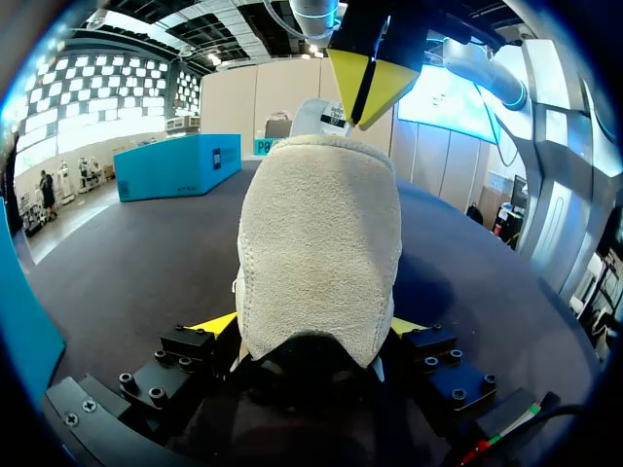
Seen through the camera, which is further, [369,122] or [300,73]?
[300,73]

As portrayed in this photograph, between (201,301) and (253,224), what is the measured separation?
4.88 inches

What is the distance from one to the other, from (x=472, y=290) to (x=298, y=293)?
0.719 feet

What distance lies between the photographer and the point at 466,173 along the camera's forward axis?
6.190ft

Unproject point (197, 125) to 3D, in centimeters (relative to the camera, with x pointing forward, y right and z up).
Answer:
(341.7, -240.1, 241.2)

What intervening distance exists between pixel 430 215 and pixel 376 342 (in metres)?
0.40

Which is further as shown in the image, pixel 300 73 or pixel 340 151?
pixel 300 73

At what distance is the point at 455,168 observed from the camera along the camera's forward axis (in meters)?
1.96

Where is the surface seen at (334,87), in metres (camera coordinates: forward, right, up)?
(1.801, 0.267, 1.657)

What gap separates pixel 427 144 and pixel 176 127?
4575mm

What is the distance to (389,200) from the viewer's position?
7.0 centimetres

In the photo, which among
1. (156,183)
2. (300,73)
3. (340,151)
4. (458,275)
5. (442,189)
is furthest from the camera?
(442,189)

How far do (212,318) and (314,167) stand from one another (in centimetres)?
13.6

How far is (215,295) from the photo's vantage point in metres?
0.16

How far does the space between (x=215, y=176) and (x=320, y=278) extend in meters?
0.51

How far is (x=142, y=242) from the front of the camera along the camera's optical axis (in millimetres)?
225

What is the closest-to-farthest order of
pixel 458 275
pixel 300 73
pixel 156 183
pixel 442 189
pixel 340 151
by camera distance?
pixel 340 151
pixel 458 275
pixel 156 183
pixel 300 73
pixel 442 189

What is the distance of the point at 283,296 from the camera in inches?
2.67

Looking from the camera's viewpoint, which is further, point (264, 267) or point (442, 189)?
point (442, 189)

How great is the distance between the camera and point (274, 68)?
1787 millimetres

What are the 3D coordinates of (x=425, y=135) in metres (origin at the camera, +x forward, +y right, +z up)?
(1.882, 1.332, 1.180)

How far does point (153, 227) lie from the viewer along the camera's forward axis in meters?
0.27

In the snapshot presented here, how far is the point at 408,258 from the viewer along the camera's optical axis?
0.23m
